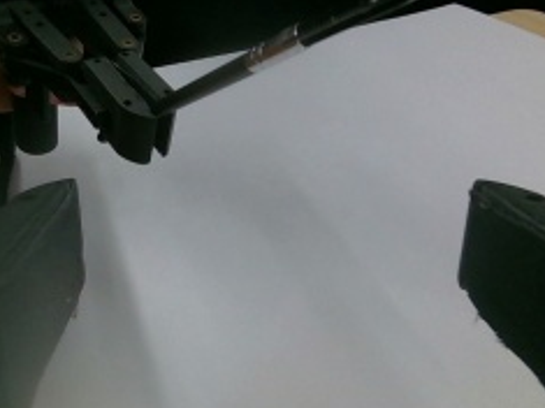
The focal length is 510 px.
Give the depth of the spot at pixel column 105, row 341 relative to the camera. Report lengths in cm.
25.2 centimetres or so.
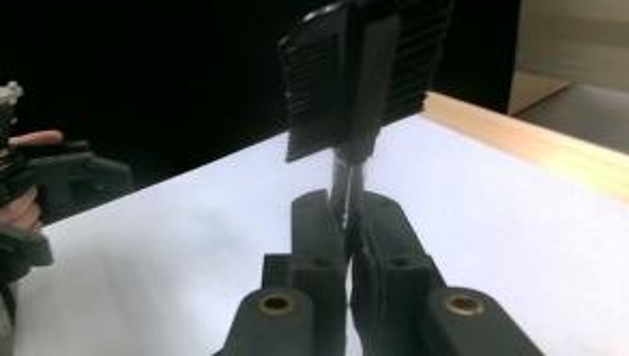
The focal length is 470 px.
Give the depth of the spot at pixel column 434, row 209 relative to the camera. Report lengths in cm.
43.6 centimetres or so.
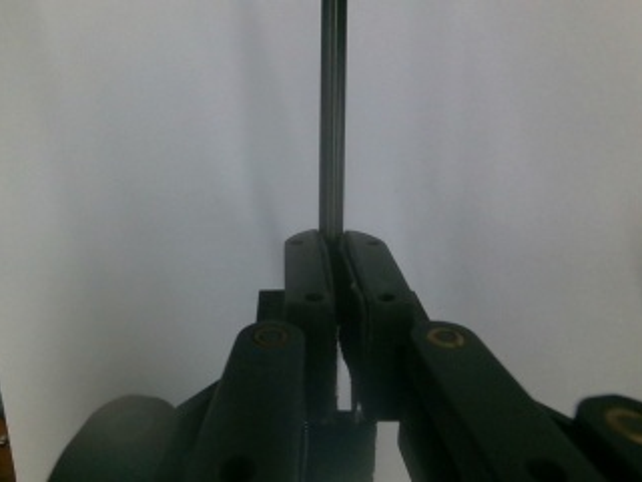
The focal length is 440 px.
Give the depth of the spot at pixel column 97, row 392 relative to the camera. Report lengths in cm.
17.6 centimetres or so.
